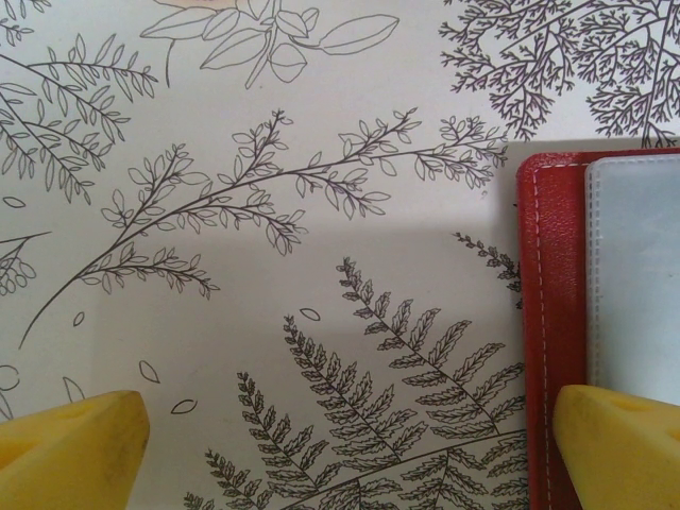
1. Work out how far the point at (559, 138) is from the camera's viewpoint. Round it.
Roughly 4 inches.
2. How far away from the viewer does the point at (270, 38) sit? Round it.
Roughly 4 inches.
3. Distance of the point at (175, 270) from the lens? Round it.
Roughly 4 inches.
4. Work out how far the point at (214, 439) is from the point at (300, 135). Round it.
Roughly 3 inches.
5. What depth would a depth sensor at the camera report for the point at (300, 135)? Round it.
Roughly 4 inches.
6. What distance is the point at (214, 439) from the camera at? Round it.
Roughly 4 inches.
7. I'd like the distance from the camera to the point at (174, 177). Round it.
Roughly 4 inches.
